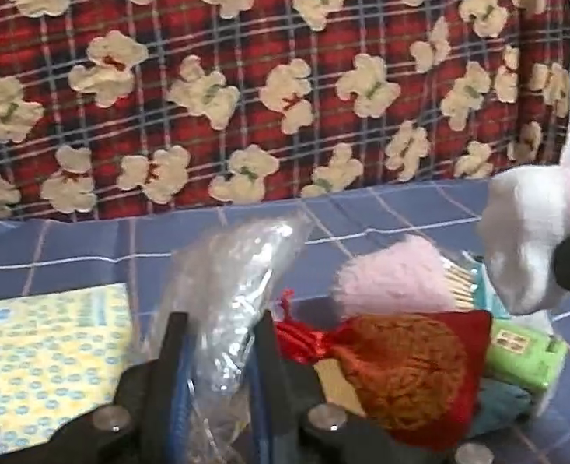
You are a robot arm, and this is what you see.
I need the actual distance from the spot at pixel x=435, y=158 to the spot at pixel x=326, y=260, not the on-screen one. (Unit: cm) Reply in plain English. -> The distance of the spot at pixel x=435, y=158 from the spot at pixel x=326, y=260 is about 27 centimeters.
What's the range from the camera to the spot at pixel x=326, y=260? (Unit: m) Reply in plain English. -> The spot at pixel x=326, y=260 appears at a camera distance of 0.39 meters.
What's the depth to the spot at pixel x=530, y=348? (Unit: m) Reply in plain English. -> The z-distance from the camera to the spot at pixel x=530, y=348 is 0.23 meters.
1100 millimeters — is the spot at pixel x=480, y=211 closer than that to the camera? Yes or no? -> Yes.
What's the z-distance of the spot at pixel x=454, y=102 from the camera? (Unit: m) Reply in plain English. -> The spot at pixel x=454, y=102 lies at roughly 0.55 meters from the camera.
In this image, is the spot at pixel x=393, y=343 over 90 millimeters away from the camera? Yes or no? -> Yes.
